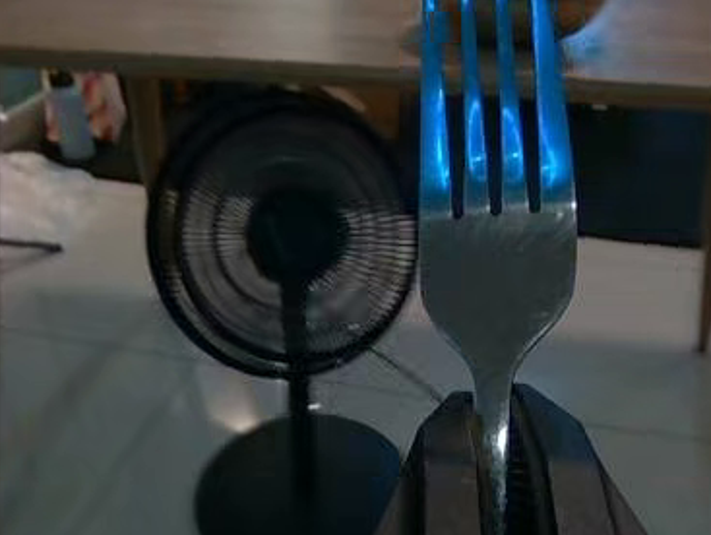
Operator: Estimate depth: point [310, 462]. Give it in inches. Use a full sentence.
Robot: Point [310, 462] is at a depth of 42.7 in.
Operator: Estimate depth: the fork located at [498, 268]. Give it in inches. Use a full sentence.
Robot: The fork located at [498, 268] is at a depth of 4.6 in.
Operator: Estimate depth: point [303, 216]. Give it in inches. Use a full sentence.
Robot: Point [303, 216] is at a depth of 35.8 in.
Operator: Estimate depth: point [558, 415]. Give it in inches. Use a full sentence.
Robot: Point [558, 415] is at a depth of 3.7 in.
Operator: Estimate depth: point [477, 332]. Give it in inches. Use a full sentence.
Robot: Point [477, 332] is at a depth of 4.5 in.
